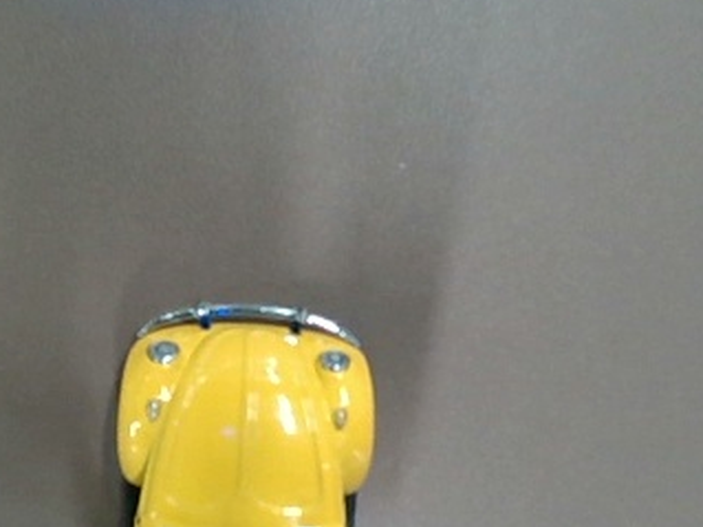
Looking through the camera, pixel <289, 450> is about 14.4 cm away.
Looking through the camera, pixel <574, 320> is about 17.1 cm away.
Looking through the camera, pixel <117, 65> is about 15.4 cm away.
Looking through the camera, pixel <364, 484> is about 16.6 cm away.
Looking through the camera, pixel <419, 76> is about 16.3 cm away.
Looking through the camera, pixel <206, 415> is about 14.4 cm away.
